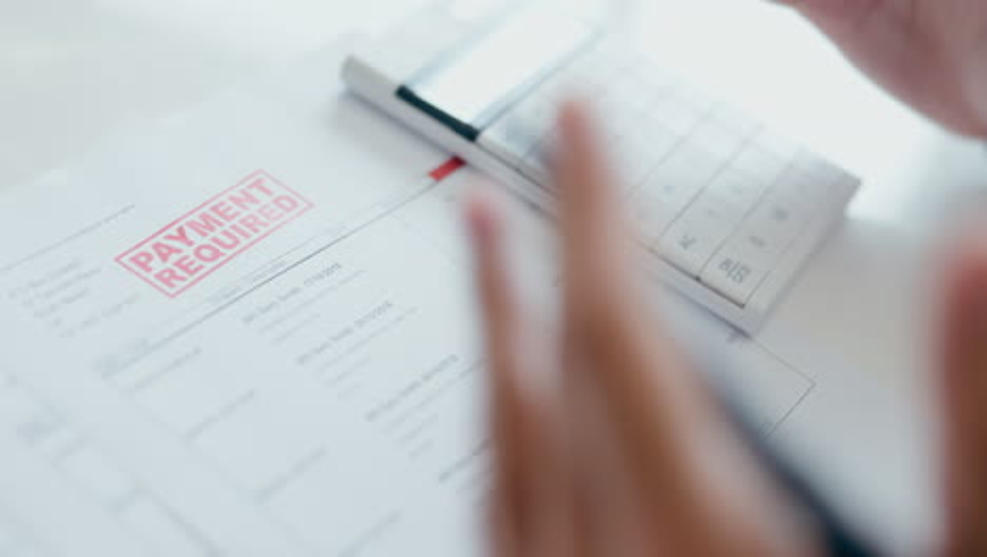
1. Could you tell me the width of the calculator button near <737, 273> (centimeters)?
1.7 cm
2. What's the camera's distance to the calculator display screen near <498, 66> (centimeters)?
38.7 cm
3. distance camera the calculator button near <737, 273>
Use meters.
0.358 m
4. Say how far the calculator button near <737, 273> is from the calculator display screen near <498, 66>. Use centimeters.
8.4 cm
